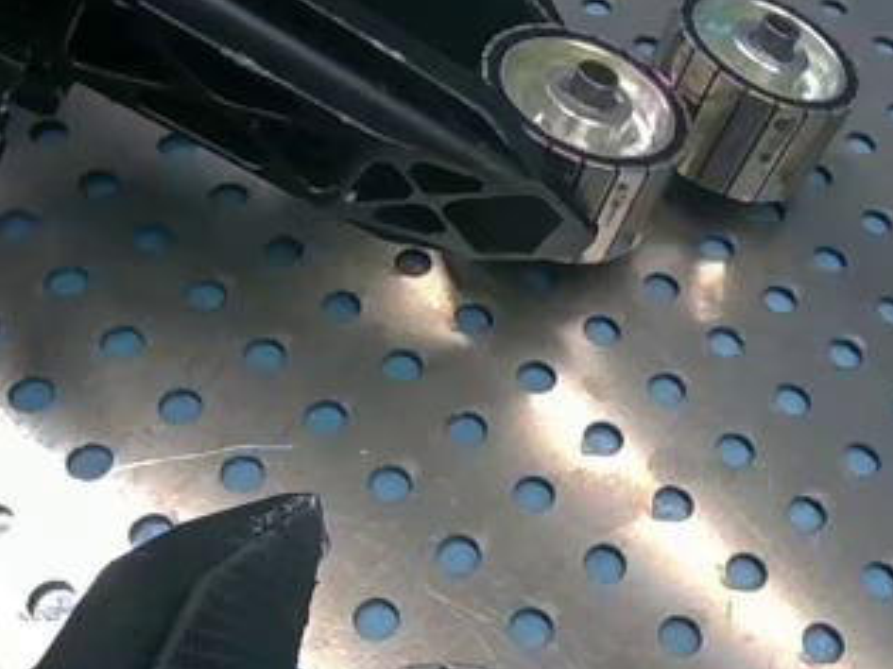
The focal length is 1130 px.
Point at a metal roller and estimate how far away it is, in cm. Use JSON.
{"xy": [766, 89], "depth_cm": 19.8}
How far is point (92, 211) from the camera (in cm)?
18.8
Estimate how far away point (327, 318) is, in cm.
18.6
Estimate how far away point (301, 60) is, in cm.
14.3
